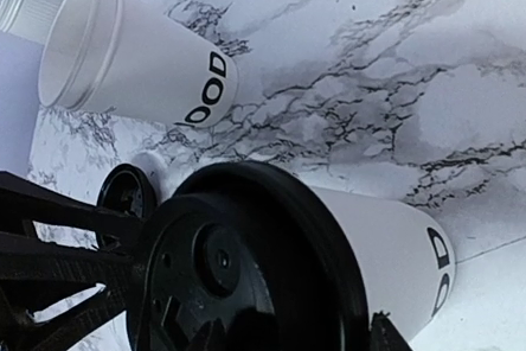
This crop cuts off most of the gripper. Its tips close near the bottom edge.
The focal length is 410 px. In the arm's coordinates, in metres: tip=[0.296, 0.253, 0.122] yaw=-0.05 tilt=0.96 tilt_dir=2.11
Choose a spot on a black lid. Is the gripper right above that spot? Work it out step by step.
Black lid: at (245, 250)
Where the gripper would land: (296, 339)
Gap right in the picture ≈ -0.004 m
Gap up in the picture ≈ 0.023 m
Picture right, in the arm's axes = (cos(yaw), sin(yaw)) = (cos(-0.05), sin(-0.05)) = (0.999, -0.050)
Picture up, in the arm's axes = (-sin(yaw), cos(yaw)) = (0.050, 0.999)
Move = gap right * picture right + gap up * picture up = -0.004 * (0.999, -0.050) + 0.023 * (0.050, 0.999) = (-0.003, 0.023) m
Target = tip + move = (0.296, 0.253) + (-0.003, 0.023) = (0.293, 0.276) m
Distance to move = sqrt((-0.003)^2 + 0.023^2) = 0.023 m
Lined up (within 0.02 m)? 0.023 >= 0.02, so no
